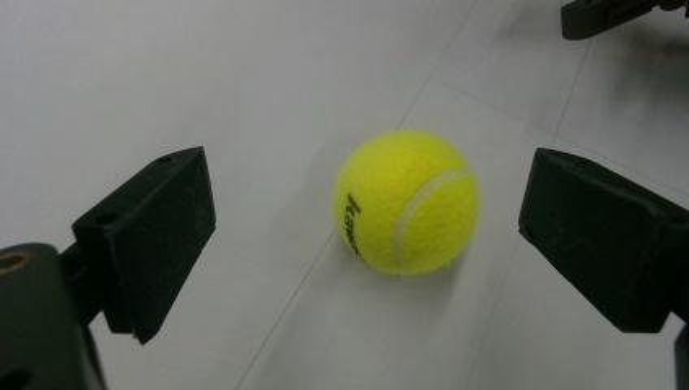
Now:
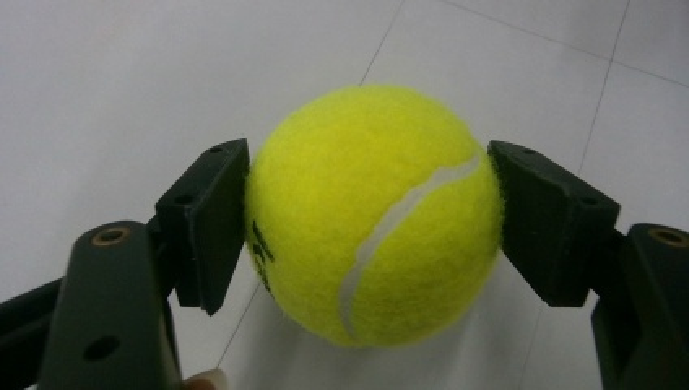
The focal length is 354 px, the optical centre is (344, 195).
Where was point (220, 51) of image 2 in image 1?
[305, 100]
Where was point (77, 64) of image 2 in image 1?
[211, 97]
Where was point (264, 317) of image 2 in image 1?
[325, 266]
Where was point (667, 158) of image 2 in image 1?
hidden
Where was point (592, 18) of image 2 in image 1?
[545, 108]
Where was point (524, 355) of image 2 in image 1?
[491, 306]
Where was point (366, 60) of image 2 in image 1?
[399, 117]
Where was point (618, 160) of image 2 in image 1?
hidden
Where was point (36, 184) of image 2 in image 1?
hidden
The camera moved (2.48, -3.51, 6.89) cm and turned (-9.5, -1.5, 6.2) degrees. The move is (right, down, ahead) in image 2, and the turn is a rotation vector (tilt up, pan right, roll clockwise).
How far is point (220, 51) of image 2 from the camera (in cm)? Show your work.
Same point in image 1: (305, 100)
Lens distortion: small
Corrected for the turn = (305, 100) rotated by (9.5, 1.5, -6.2) degrees = (298, 39)
Parallax in x = 298 - 220 = 78 px
Pixels from centre = 298 - 344 = -46 px
Depth = (focal length × move right - pixels from centre × move ahead) / parallax = (354 × 2.48 - (-46) × 6.89) / 78 = (877.92 - (-316.94)) / 78 = 1194.86 / 78 = 15.3 cm
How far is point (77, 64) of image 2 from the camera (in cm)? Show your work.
Same point in image 1: (211, 97)
Lens distortion: small
Corrected for the turn = (211, 97) rotated by (9.5, 1.5, -6.2) degrees = (200, 47)
Parallax in x = 200 - 77 = 123 px
Pixels from centre = 200 - 344 = -144 px
Depth = (focal length × move right - pixels from centre × move ahead) / parallax = (354 × 2.48 - (-144) × 6.89) / 123 = (877.92 - (-992.16)) / 123 = 1870.08 / 123 = 15.2 cm
